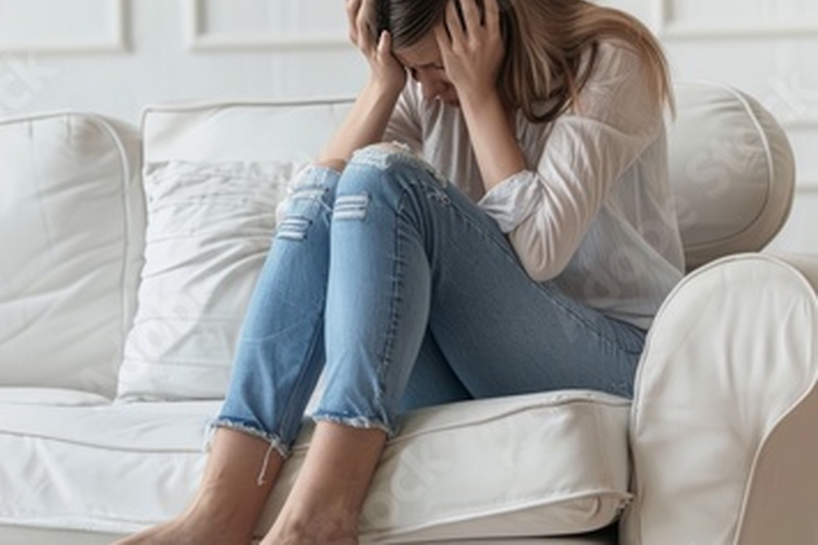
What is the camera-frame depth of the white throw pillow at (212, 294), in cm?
414.1
